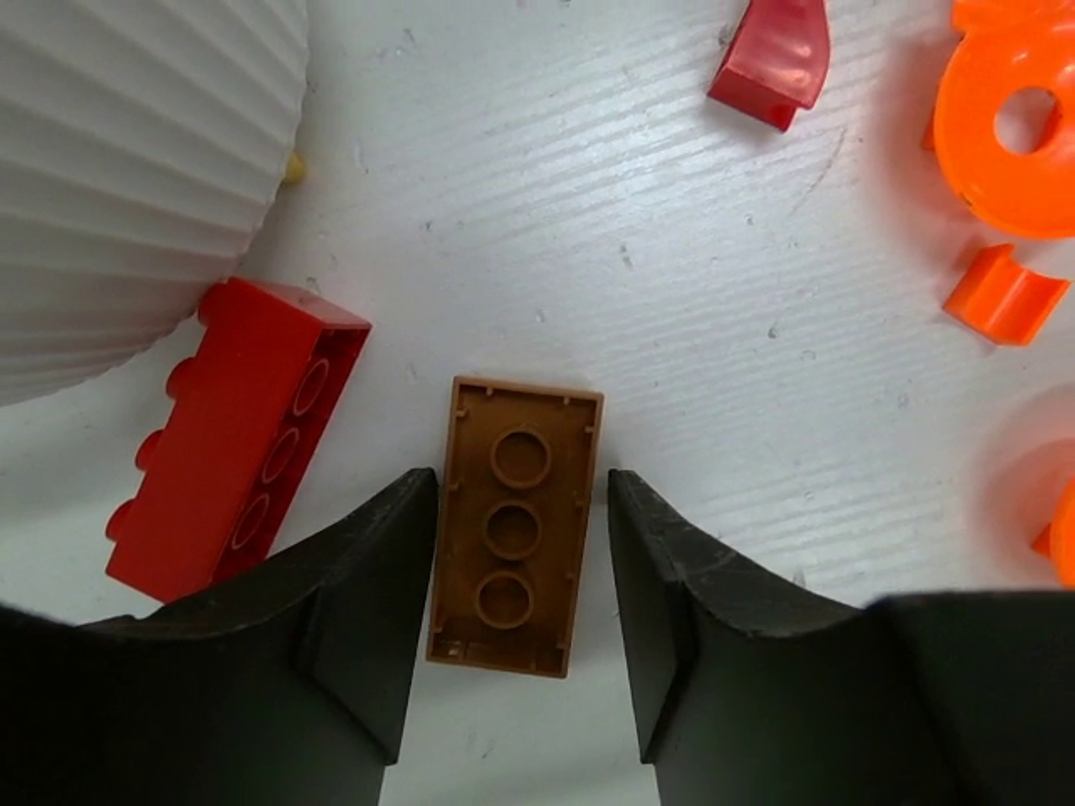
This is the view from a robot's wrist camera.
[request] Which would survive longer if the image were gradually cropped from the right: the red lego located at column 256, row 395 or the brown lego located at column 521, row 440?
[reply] the red lego
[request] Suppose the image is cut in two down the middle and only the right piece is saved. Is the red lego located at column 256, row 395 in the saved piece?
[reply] no
